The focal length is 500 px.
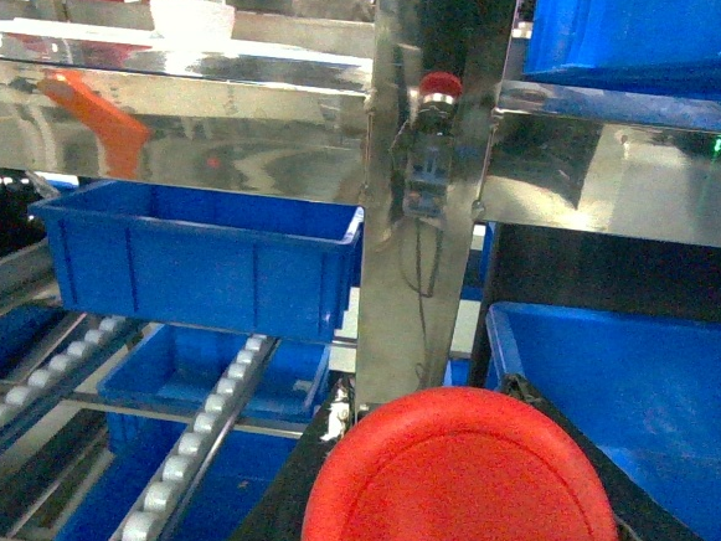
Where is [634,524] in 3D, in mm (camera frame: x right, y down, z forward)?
(33, 31, 58)

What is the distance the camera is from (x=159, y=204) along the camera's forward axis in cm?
98.3

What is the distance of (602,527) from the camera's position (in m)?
0.059

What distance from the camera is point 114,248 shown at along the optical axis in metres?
0.721

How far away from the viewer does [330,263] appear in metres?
0.690

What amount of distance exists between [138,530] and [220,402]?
7.36 inches

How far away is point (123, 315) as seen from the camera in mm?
767

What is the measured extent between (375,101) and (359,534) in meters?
0.121

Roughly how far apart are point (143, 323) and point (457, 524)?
0.841 meters

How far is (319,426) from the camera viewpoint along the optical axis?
6.9 centimetres

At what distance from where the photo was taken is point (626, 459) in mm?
532

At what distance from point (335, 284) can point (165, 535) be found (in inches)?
14.32

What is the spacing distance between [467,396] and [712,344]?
0.535 m

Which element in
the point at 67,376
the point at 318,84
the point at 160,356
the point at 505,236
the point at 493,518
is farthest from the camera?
the point at 160,356

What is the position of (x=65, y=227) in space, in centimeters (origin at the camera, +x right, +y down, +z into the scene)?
(-41.0, -5.9, 72.0)

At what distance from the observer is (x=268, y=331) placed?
74.6cm

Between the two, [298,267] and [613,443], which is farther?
[298,267]

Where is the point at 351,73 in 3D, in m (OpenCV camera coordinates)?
(-0.003, -0.068, 0.175)

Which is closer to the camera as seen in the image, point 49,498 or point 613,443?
point 613,443

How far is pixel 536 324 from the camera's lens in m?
0.485

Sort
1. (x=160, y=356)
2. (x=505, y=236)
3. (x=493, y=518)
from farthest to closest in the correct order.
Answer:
(x=160, y=356) → (x=505, y=236) → (x=493, y=518)

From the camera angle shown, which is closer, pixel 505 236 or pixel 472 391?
pixel 472 391
